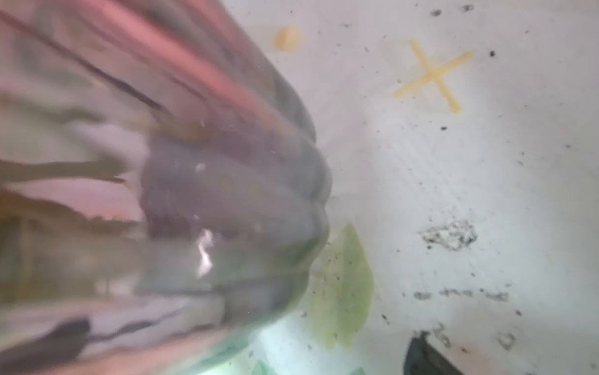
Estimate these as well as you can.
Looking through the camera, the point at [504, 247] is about fourteen centimetres away.
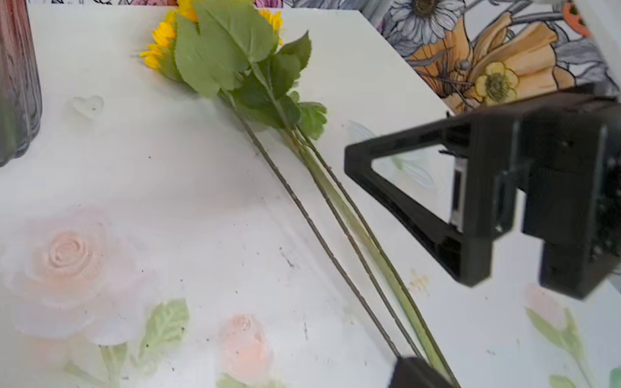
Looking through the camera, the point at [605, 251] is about twenty-one centimetres away.
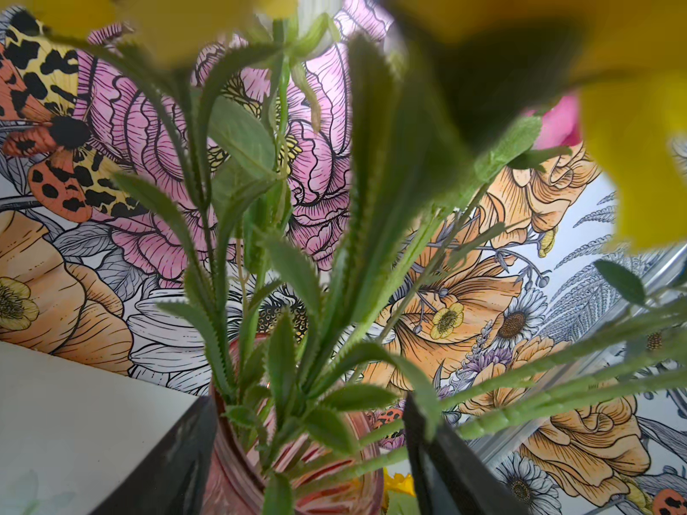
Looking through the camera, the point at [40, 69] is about nineteen centimetres away.
